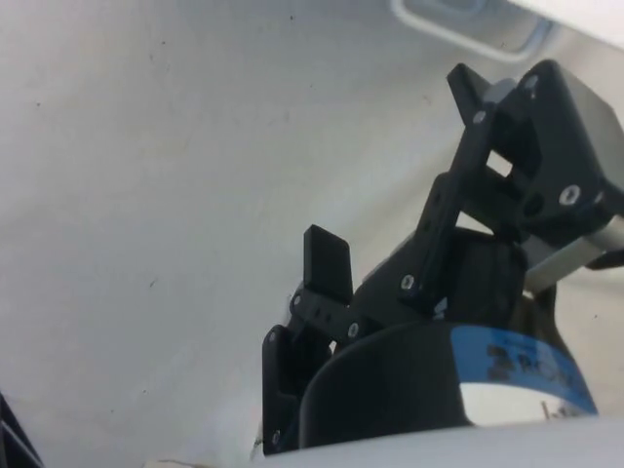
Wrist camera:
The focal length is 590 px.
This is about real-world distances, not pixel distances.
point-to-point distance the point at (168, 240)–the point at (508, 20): 0.390 m
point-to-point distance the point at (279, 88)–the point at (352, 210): 0.147 m
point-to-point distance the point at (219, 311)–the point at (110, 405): 0.209 m
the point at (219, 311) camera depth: 0.682 m
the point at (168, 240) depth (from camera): 0.628 m
